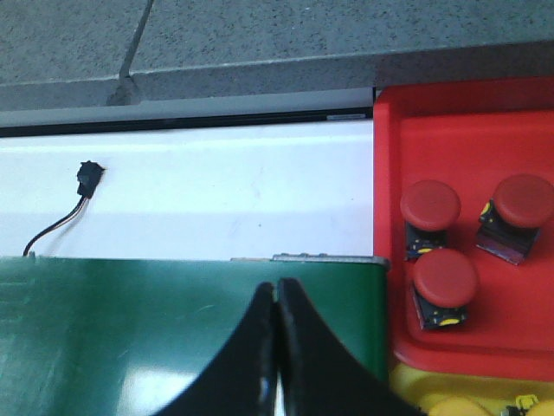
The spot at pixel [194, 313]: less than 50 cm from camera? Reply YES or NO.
YES

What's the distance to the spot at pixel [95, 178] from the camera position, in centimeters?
46.3 cm

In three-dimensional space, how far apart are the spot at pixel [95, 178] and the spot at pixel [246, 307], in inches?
10.3 in

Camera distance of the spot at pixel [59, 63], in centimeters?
42.4 cm

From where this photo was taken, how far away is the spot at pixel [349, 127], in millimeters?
427 mm

